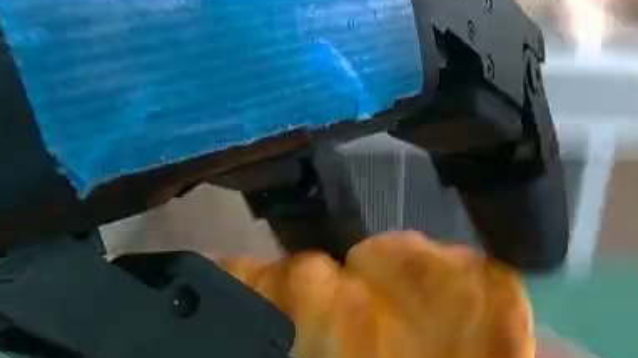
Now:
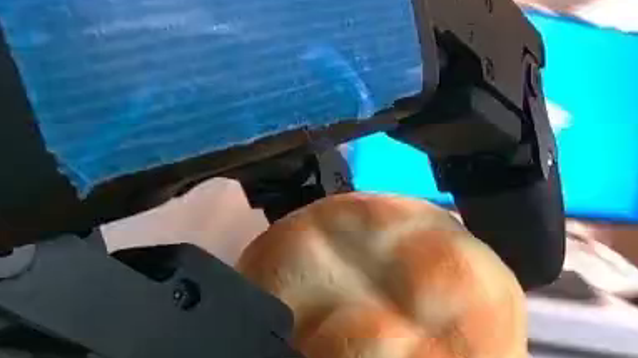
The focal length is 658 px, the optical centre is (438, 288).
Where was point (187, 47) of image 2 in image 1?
on the gripper
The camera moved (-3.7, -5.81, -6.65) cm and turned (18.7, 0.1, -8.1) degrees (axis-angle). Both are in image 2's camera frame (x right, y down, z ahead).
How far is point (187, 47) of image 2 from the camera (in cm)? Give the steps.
Same point in image 1: it moves with the camera, so can't triangulate
Estimated depth: about 5.8 cm
